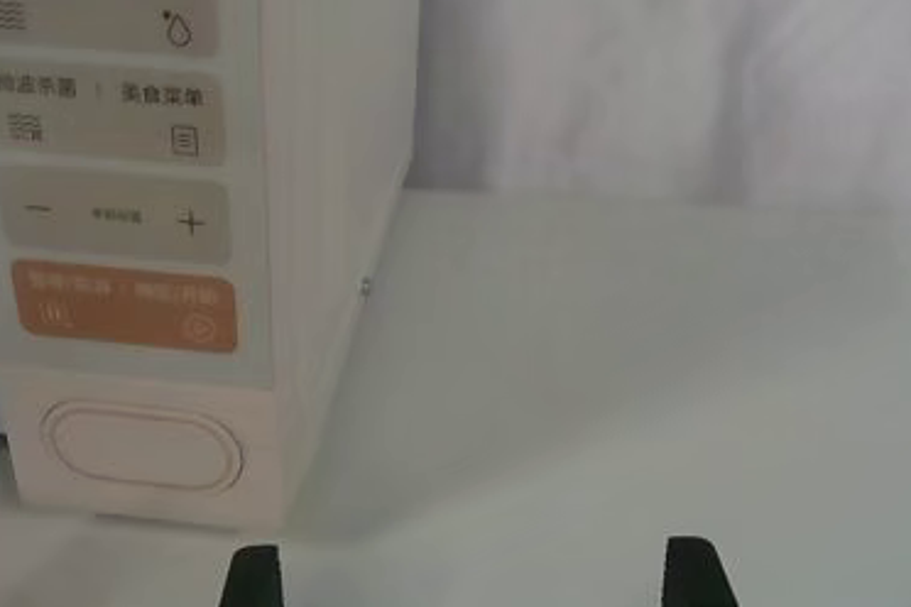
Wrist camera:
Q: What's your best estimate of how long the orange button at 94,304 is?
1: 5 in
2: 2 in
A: 2
